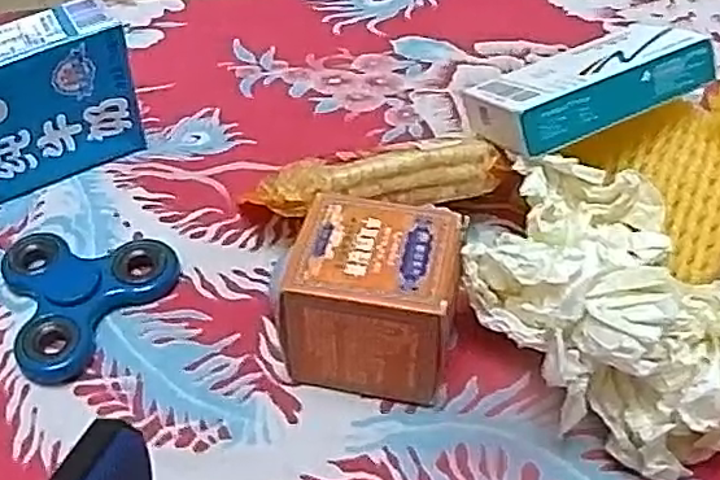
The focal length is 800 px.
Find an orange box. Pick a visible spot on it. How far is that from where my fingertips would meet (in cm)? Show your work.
Where the fingertips would meet: at (453, 416), depth ≈ 13.1 cm
Orange box: at (372, 288), depth ≈ 22.5 cm
Forward = object depth − fingertip depth = 22.5 − 13.1 = 9.4 cm
Right of the fingertips ≈ -2.3 cm
Down from the fingertips ≈ -1.2 cm
Total distance = √(forward² + right² + down²) = √(9.4² + (-2.3)² + (-1.2)²) = 9.8 cm
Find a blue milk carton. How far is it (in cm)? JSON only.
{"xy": [16, 127], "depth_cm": 29.4}
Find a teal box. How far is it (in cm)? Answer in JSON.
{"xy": [589, 92], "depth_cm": 28.2}
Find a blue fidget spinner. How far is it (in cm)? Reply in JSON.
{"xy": [87, 302], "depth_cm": 26.0}
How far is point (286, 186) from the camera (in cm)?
29.4
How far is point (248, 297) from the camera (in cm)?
27.8
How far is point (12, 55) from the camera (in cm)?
27.8
